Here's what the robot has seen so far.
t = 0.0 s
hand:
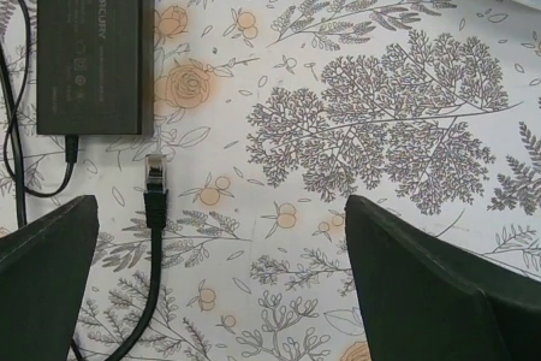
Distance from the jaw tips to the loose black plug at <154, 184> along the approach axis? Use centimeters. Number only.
7.6
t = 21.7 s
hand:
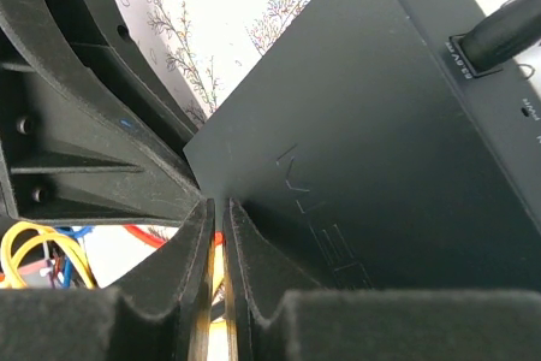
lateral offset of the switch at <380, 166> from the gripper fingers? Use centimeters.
right: 3.5
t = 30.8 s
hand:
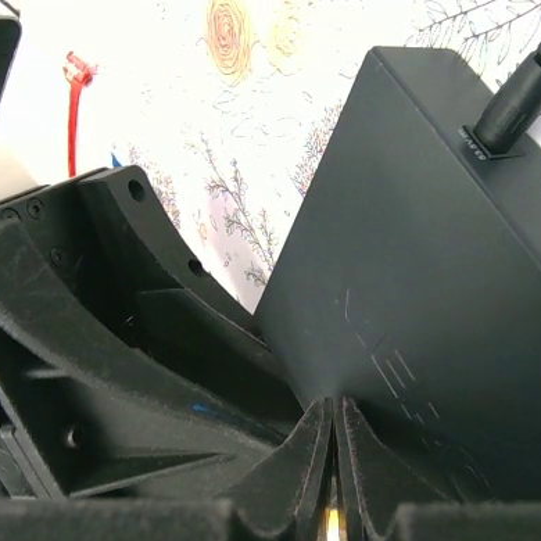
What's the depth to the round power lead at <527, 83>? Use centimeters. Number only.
9.4
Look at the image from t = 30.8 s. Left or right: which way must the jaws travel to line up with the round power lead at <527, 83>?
right
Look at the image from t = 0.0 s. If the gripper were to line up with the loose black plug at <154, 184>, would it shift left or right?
left
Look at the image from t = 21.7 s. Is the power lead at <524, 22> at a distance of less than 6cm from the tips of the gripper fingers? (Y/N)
N.
